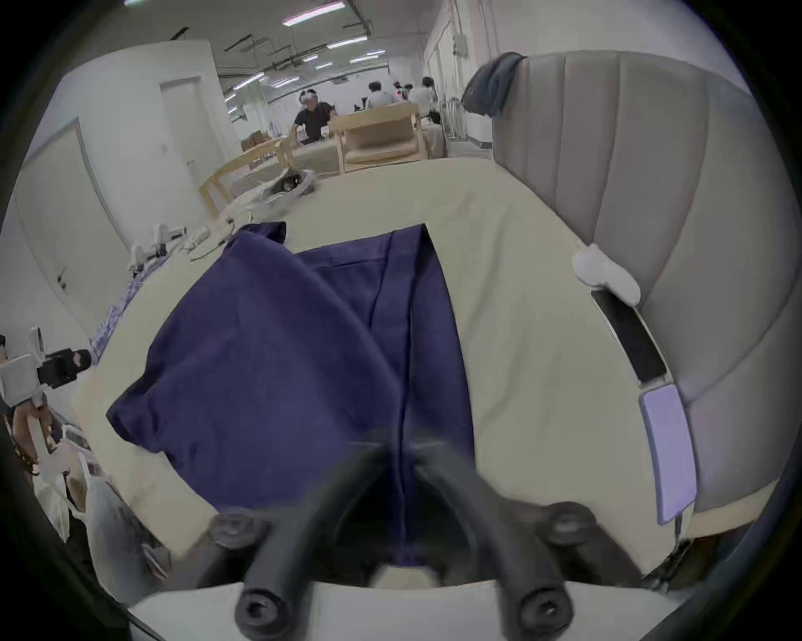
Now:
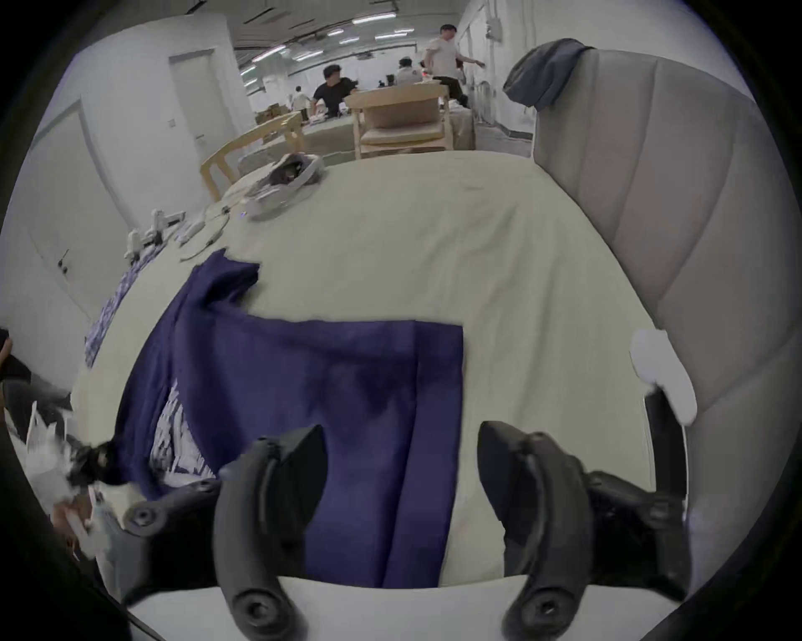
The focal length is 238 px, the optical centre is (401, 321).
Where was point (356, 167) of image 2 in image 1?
[346, 178]
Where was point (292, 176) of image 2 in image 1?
[290, 188]
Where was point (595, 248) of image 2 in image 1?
[547, 215]
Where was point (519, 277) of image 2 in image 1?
[475, 238]
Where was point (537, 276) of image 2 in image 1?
[490, 236]
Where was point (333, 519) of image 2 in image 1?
[318, 420]
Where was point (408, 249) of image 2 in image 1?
[384, 229]
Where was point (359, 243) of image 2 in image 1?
[345, 229]
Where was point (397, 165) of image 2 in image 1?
[376, 174]
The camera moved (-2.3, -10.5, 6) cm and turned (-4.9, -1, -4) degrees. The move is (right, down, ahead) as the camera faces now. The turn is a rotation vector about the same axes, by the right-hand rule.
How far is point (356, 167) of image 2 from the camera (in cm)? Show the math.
Same point in image 1: (346, 178)
Lens distortion: too large to triangulate
Depth by eye ≈ 65.2 cm
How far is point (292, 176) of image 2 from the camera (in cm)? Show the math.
Same point in image 1: (290, 188)
Lens distortion: too large to triangulate
Depth by eye ≈ 54.0 cm
